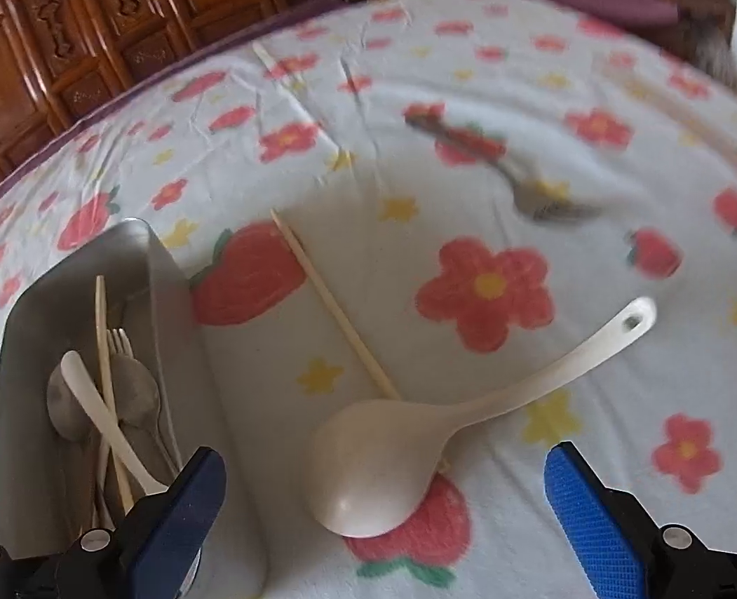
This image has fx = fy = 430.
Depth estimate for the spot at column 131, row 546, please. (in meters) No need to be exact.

0.07 m

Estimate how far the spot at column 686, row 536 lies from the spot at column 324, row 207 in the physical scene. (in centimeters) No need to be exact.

25 cm

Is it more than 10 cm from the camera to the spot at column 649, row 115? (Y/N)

Y

